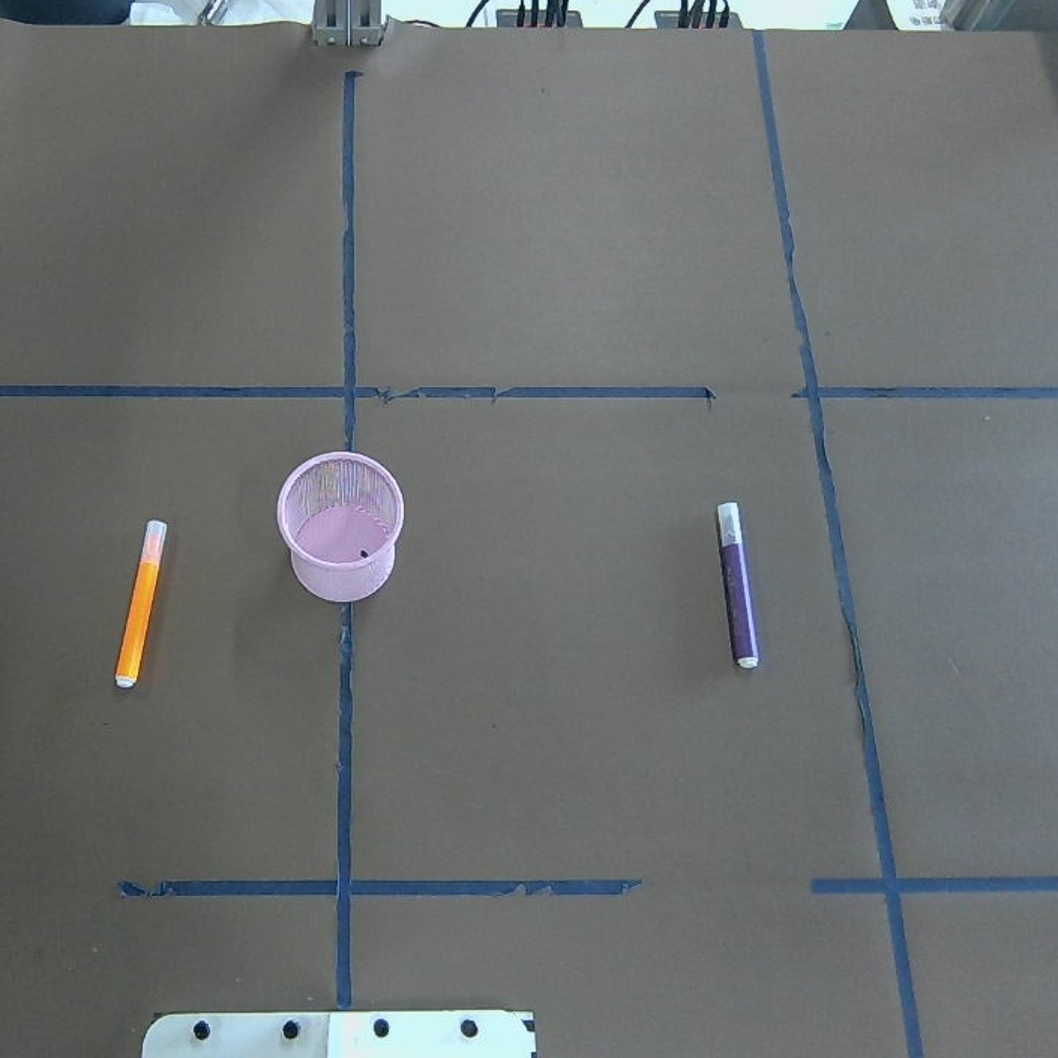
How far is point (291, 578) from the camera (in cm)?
83.6
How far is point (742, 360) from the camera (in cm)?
91.2
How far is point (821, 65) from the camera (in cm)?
102.7
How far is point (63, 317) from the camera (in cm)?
92.6
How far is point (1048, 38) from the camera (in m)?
1.040
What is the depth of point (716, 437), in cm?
88.7
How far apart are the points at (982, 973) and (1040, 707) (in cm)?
20.6
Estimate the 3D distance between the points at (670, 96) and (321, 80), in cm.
33.9
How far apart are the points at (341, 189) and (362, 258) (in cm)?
8.1
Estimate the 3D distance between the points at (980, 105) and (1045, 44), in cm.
9.9
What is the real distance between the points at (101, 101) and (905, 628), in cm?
85.4
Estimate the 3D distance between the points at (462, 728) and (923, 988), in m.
0.365
